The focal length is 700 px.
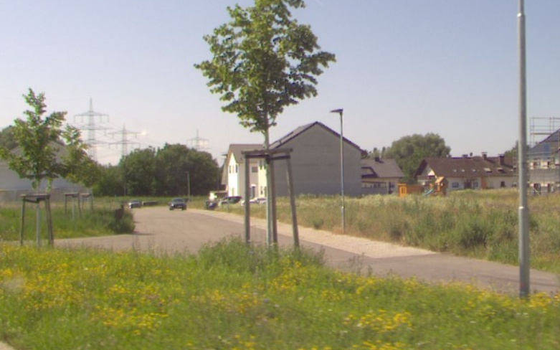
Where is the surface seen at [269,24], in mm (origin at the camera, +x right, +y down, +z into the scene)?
(-118, -2141, 10497)

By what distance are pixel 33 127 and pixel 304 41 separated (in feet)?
36.4

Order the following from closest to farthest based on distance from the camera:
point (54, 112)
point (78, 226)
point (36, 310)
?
1. point (36, 310)
2. point (54, 112)
3. point (78, 226)

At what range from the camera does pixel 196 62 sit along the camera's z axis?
9.91 m

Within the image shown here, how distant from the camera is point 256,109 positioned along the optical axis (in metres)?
10.3

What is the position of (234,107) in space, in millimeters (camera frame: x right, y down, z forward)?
(-636, -938, 10311)

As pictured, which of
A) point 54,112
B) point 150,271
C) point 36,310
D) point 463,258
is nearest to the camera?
point 36,310

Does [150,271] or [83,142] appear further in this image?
[83,142]

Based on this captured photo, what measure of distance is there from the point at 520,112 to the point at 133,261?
570 cm

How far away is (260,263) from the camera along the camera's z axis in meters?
9.66

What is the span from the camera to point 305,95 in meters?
10.4

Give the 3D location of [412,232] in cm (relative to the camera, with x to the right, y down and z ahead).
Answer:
(441, 183, 2294)

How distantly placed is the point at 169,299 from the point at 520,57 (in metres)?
5.41

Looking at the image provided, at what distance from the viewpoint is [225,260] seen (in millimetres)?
9925

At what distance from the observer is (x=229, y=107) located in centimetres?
1036

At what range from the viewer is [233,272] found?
9.32m

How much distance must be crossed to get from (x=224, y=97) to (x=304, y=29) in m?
1.49

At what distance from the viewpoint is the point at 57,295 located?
733cm

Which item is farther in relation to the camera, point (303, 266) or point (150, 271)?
point (150, 271)

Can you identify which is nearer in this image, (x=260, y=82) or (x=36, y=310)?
(x=36, y=310)

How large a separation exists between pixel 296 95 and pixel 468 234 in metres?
10.3

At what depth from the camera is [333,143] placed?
77.0m

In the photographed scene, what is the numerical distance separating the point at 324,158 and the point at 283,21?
66.7m
